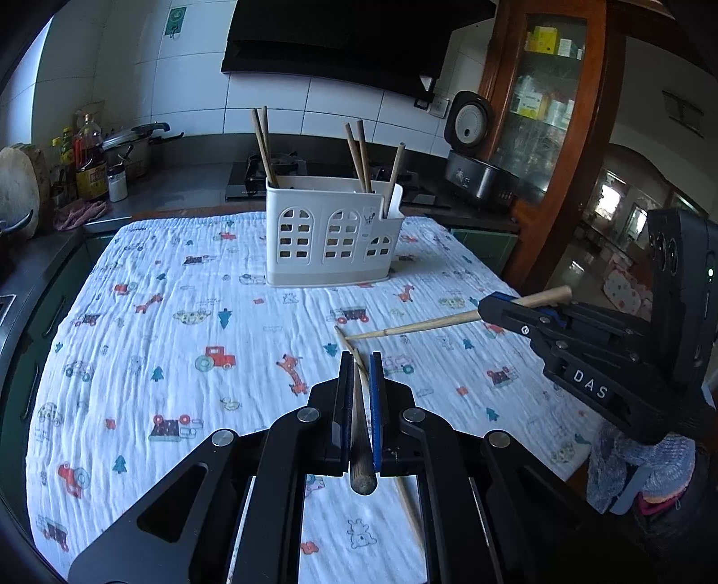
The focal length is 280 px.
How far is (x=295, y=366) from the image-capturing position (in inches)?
10.98

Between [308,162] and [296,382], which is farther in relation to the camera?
[308,162]

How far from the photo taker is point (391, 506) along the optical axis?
177mm

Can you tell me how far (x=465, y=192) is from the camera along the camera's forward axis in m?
1.033

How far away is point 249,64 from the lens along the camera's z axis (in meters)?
0.694

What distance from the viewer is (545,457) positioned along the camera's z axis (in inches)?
8.73

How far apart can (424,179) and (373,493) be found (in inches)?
50.36

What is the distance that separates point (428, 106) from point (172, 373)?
4.561 feet

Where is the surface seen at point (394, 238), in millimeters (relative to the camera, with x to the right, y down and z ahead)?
(47, -77, 402)

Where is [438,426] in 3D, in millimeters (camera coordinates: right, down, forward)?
(21, 37, 67)

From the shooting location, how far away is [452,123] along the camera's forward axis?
101.0 cm

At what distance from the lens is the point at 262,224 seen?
518mm

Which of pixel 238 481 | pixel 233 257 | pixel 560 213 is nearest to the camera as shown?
pixel 238 481

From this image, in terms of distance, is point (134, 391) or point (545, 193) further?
point (545, 193)

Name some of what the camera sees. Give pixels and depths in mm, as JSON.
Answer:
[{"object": "printed cloth", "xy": [180, 323], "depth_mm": 282}]

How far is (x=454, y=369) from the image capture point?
1.028 ft

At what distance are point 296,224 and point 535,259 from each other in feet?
3.514

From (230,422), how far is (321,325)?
0.162 m
